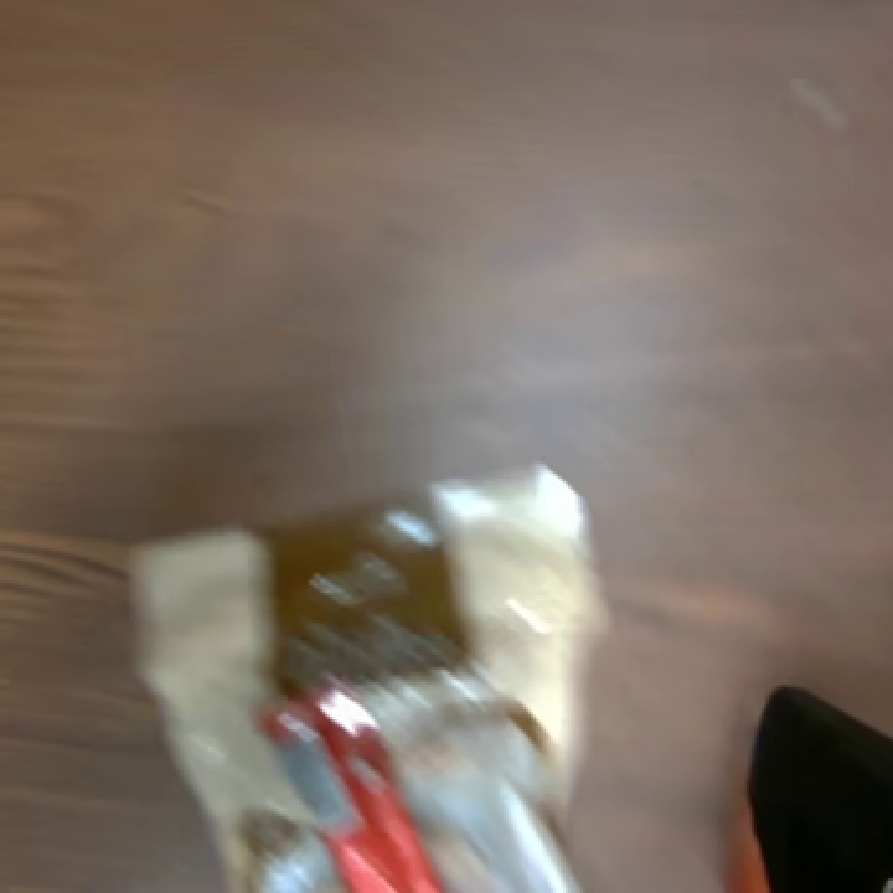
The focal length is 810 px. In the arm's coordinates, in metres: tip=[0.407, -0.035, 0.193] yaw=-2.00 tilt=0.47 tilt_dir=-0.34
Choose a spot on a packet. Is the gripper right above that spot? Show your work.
Packet: pixel (368, 636)
Spot straight below the gripper: (351, 548)
Offset right in the image ~ 0.006 m
Offset up in the image ~ -0.028 m
Image right, in the arm's axes = (cos(yaw), sin(yaw)) = (cos(-2.00), sin(-2.00)) = (-0.416, -0.909)
Image up, in the arm's axes = (-sin(yaw), cos(yaw)) = (0.909, -0.416)
Move = offset right * image right + offset up * image up = 0.006 * (-0.416, -0.909) + (-0.028) * (0.909, -0.416) = (-0.028, 0.006) m
Target = tip + move = (0.407, -0.035) + (-0.028, 0.006) = (0.379, -0.029) m
Distance to move = sqrt((-0.028)**2 + 0.006**2) = 0.029 m
Lined up (within 0.02 m)? 0.029 >= 0.02, so no
